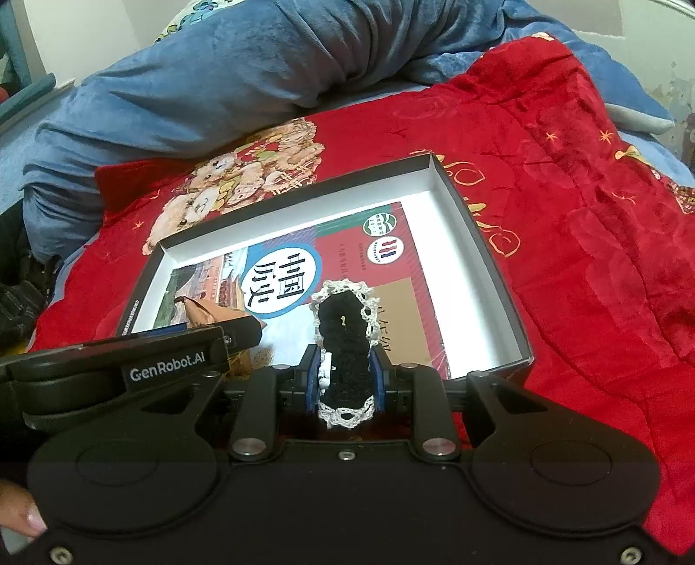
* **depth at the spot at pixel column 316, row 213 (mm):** 313
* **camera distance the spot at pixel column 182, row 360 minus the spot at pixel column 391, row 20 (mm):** -349
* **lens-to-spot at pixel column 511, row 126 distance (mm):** 356
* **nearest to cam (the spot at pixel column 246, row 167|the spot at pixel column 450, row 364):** spot at pixel column 450, row 364
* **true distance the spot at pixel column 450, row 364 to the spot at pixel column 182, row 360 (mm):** 142
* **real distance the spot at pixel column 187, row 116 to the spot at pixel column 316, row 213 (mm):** 398
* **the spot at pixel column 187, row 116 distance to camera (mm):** 497
